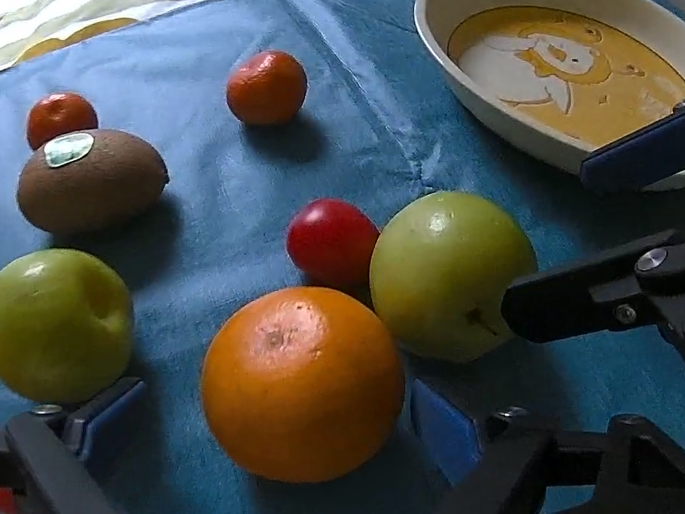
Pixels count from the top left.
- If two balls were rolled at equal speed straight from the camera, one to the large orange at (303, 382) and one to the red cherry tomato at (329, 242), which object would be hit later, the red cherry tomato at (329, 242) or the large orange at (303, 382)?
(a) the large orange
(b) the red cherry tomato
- b
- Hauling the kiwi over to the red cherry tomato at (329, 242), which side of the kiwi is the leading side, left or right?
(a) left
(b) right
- b
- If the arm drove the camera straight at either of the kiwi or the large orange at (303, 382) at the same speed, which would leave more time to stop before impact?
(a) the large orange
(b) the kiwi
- b
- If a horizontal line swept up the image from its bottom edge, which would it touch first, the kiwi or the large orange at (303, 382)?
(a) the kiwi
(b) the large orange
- b
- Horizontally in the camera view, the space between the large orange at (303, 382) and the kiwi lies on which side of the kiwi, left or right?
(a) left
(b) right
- b
